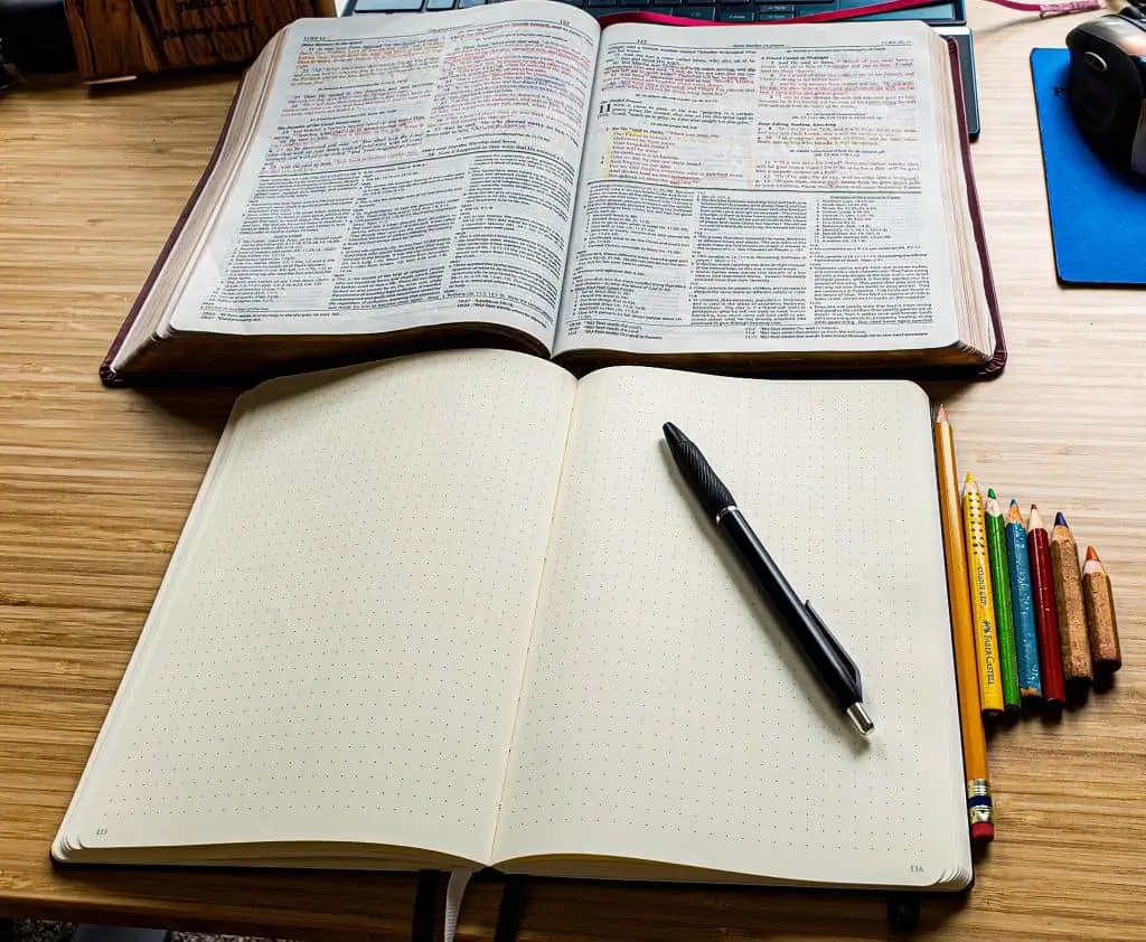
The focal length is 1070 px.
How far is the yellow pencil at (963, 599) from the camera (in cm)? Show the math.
Edge pixels: (941, 408), (982, 843)
Physical span across the line of sight ≈ 21.5 cm
Apparent span = sqrt((982 - 941)^2 + (843 - 408)^2) = 437 px
Depth = focal length * physical span / apparent span = 1070 * 21.5 / 437 = 52.6 cm
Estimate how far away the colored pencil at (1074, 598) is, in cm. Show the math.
Edge pixels: (1059, 512), (1079, 682)
Physical span across the line of sight ≈ 8.5 cm
Apparent span = sqrt((1079 - 1059)^2 + (682 - 512)^2) = 171 px
Depth = focal length * physical span / apparent span = 1070 * 8.5 / 171 = 53.2 cm
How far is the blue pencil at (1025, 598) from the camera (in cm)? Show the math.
Edge pixels: (1015, 500), (1031, 698)
Physical span across the line of sight ≈ 9.9 cm
Apparent span = sqrt((1031 - 1015)^2 + (698 - 500)^2) = 199 px
Depth = focal length * physical span / apparent span = 1070 * 9.9 / 199 = 53.2 cm
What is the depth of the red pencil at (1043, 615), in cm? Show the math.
Edge pixels: (1035, 505), (1055, 703)
Physical span across the line of sight ≈ 10.0 cm
Apparent span = sqrt((1055 - 1035)^2 + (703 - 505)^2) = 199 px
Depth = focal length * physical span / apparent span = 1070 * 10.0 / 199 = 53.8 cm
